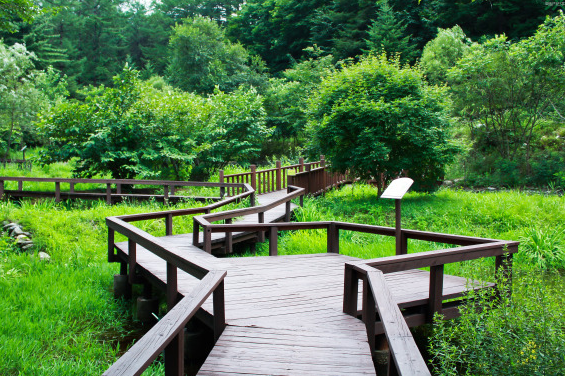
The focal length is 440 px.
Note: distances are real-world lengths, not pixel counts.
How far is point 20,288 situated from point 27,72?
29.7 metres

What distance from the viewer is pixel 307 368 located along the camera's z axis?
2.98 metres

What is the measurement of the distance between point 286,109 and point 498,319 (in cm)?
2443

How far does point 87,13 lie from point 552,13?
39.3m

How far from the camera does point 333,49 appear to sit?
106ft

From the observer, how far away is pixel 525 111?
59.0 feet

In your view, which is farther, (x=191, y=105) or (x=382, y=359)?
(x=191, y=105)

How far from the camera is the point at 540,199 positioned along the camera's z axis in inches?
506

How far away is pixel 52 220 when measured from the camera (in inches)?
372

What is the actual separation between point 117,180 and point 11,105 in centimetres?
1239

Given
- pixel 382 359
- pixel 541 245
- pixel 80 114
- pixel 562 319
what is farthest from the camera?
pixel 80 114

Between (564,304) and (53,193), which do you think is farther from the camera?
(53,193)

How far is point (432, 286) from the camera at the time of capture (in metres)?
4.41

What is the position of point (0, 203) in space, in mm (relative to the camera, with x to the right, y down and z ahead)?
(-7084, 389, 10800)

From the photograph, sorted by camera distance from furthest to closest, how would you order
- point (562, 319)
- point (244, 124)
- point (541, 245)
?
1. point (244, 124)
2. point (541, 245)
3. point (562, 319)

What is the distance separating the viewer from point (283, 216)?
11.1m

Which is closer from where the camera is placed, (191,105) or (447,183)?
(191,105)

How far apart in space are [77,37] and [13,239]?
3903cm

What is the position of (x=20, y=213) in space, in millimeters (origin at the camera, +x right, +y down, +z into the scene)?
(-5866, 570, 9641)

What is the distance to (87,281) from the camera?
677cm

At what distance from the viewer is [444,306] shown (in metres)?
4.82

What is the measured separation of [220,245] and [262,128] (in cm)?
1446

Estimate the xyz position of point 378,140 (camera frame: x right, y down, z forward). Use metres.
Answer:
(2.98, -1.48, 13.84)
